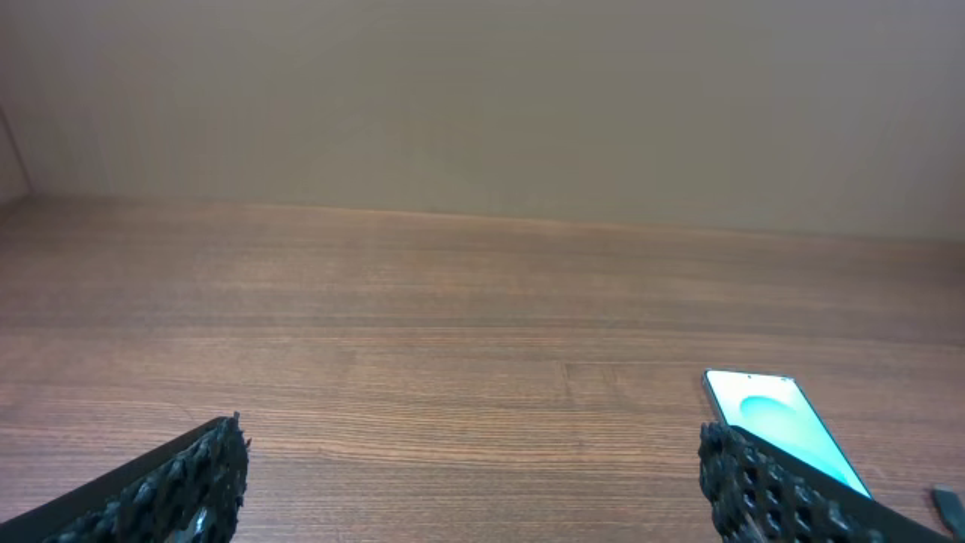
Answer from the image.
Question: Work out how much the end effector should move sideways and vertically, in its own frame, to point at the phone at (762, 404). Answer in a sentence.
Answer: In the gripper frame, pointing the fingers straight at the phone at (762, 404) calls for a shift of 20.1cm to the right and 16.6cm down.

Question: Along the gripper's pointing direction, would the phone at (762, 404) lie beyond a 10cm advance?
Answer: yes

